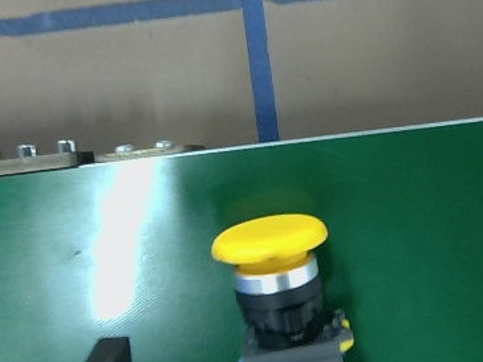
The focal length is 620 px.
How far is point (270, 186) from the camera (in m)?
0.224
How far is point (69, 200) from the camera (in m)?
0.223
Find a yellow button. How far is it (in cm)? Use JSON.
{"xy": [268, 244], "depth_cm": 21.2}
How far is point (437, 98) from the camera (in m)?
0.296
